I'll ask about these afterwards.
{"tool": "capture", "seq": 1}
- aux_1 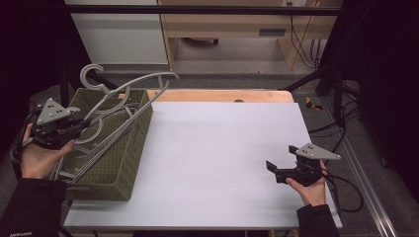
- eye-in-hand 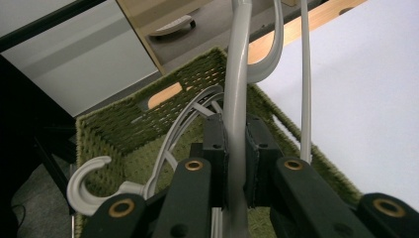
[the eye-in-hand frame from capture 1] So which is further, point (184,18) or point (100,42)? Point (184,18)
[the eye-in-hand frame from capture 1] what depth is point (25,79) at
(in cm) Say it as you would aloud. Ninety-nine centimetres
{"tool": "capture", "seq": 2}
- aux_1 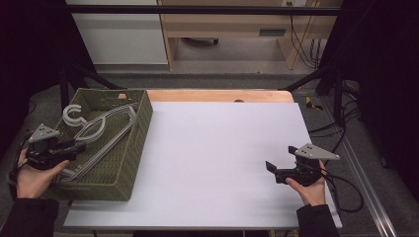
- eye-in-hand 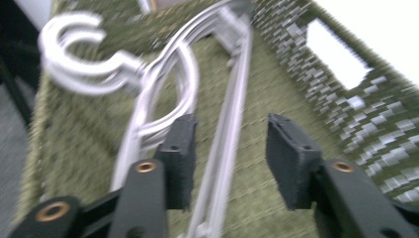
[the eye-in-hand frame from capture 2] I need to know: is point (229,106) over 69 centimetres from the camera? Nope
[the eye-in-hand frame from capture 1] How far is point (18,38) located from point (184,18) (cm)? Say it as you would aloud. One hundred twenty centimetres
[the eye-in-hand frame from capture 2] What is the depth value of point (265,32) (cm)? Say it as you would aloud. Thirty-two centimetres
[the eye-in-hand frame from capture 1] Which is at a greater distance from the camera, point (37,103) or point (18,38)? Point (37,103)
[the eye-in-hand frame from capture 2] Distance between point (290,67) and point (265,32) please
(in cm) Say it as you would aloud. Eight centimetres
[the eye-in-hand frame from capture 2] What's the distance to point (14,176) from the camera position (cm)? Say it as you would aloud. Eighty-nine centimetres
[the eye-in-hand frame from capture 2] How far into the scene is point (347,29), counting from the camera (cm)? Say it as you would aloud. Eighteen centimetres
